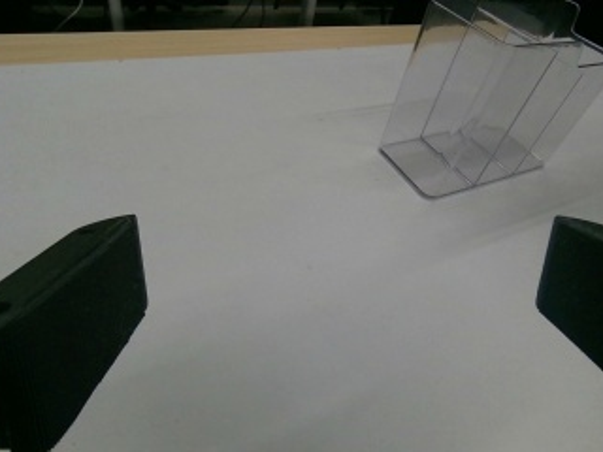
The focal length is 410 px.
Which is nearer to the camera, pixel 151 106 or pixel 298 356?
pixel 298 356

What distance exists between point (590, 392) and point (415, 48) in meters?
0.199

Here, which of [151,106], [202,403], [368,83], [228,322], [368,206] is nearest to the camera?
[202,403]

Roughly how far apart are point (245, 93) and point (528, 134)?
0.202m

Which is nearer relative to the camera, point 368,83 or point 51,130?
point 51,130

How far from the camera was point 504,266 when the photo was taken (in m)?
0.230

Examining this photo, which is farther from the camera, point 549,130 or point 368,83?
point 368,83

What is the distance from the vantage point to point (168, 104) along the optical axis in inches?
11.36

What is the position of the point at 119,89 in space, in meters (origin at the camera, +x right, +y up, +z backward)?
(-0.128, 0.097, -0.292)

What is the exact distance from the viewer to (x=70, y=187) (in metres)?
0.221

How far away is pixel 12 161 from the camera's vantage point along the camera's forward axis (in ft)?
0.749

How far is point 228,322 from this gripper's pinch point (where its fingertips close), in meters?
0.093

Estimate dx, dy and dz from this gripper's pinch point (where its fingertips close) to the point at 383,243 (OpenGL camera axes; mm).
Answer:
(32, -8, -116)

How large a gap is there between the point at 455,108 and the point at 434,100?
0.014 m

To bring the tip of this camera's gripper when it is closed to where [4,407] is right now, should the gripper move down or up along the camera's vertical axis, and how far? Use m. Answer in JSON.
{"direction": "down", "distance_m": 0.022}

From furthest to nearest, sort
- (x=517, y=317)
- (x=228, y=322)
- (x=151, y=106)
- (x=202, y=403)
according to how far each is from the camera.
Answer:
(x=151, y=106), (x=517, y=317), (x=228, y=322), (x=202, y=403)

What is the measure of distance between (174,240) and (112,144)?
0.087m

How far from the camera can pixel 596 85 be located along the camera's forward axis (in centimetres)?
25.0

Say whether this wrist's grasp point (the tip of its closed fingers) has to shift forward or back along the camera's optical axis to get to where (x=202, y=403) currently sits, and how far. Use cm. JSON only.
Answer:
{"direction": "forward", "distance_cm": 4.5}

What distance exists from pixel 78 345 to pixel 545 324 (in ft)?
0.705

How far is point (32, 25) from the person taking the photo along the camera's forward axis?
134.7 centimetres

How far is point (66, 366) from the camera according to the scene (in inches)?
2.56

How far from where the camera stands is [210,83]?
0.316 m

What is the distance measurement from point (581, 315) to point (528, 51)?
0.164m

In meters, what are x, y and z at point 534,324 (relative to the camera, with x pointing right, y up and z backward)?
(0.119, -0.051, -0.204)

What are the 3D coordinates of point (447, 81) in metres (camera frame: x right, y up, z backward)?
(0.081, 0.080, -0.224)

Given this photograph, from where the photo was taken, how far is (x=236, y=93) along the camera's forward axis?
12.33 inches
